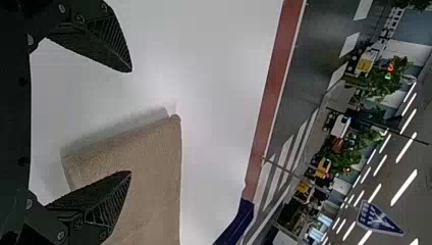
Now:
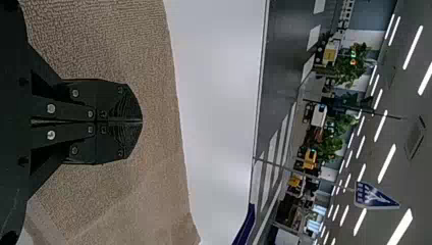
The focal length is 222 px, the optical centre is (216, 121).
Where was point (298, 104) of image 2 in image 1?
[320, 111]
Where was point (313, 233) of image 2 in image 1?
[314, 241]
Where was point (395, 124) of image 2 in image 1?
[421, 149]
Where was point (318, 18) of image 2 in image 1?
[358, 25]
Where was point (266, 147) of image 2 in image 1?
[278, 149]
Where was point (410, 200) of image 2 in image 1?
[418, 231]
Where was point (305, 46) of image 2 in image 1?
[338, 53]
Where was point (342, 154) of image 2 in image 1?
[359, 169]
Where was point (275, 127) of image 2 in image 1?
[292, 130]
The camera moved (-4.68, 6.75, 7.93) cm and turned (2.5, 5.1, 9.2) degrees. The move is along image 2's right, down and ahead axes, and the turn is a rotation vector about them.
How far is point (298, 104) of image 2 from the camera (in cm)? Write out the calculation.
In image 1: (320, 111)
Lens distortion: small
Without the rotation = (320, 111) rotated by (-2.5, -5.1, -9.2) degrees = (295, 107)
Disparity in x = 295 − 298 = -3 px, too small to triangulate
Depth by eye ≈ 636.0 cm
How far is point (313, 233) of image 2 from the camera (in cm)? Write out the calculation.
In image 1: (314, 241)
Lens distortion: small
Without the rotation = (314, 241) rotated by (-2.5, -5.1, -9.2) degrees = (311, 233)
Disparity in x = 311 − 313 = -2 px, too small to triangulate
Depth by eye ≈ 914.8 cm
